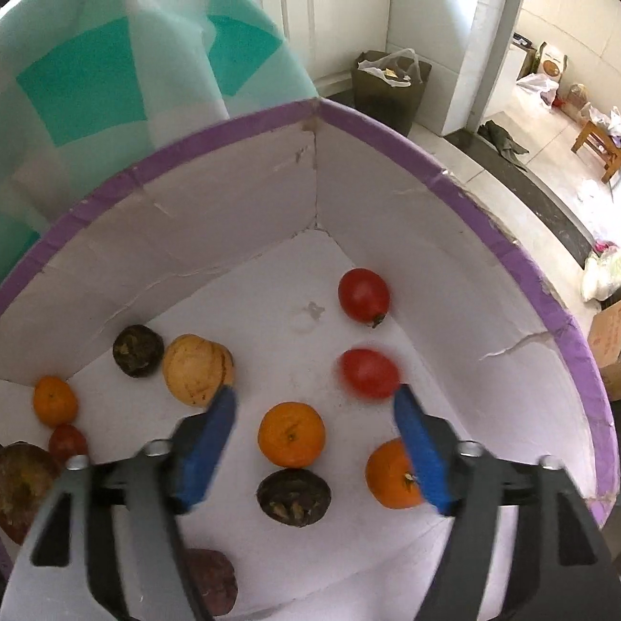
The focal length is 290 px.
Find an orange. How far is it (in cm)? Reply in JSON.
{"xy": [290, 434], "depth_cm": 15.1}
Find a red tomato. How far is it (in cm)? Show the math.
Position in the image: (362, 292)
Endpoints: (338, 286), (389, 305)
Apparent size = √((389 - 338)² + (305 - 286)²) = 54 px
Physical size ≈ 3.6 cm
Distance from the camera = focal length × physical size / apparent size = 290 × 3.6 / 54 = 19.3 cm
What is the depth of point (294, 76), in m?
0.146
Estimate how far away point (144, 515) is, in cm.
4.5
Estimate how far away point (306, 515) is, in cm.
14.1
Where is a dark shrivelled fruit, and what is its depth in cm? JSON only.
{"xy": [293, 497], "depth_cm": 14.4}
